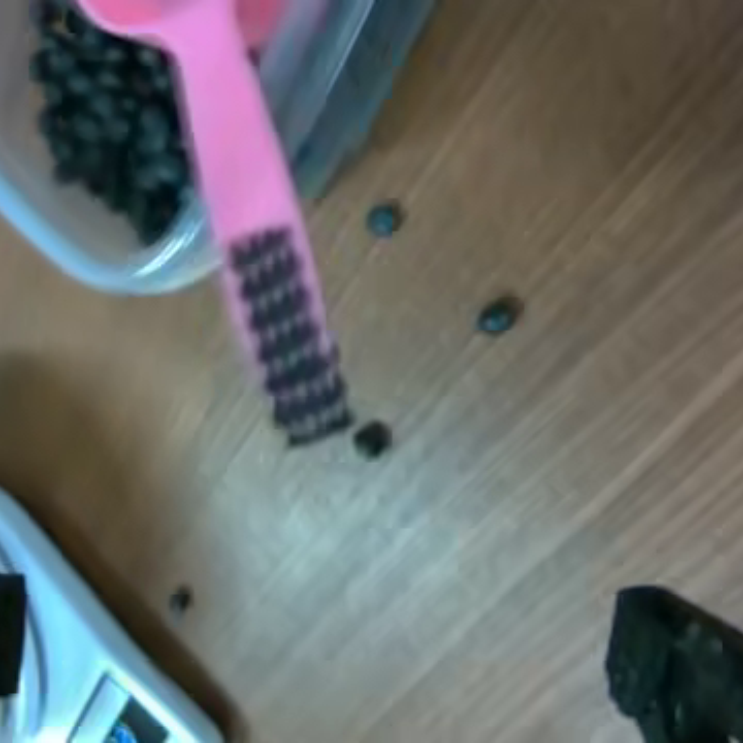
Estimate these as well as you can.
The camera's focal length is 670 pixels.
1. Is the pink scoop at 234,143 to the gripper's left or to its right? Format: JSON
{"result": "left"}
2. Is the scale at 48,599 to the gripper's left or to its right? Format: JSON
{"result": "left"}
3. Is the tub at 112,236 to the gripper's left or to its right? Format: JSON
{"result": "left"}
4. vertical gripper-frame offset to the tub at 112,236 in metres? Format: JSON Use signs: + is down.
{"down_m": -0.030}
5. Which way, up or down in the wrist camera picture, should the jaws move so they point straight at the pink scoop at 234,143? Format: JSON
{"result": "up"}
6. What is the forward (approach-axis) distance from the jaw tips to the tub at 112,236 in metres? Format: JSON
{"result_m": 0.105}
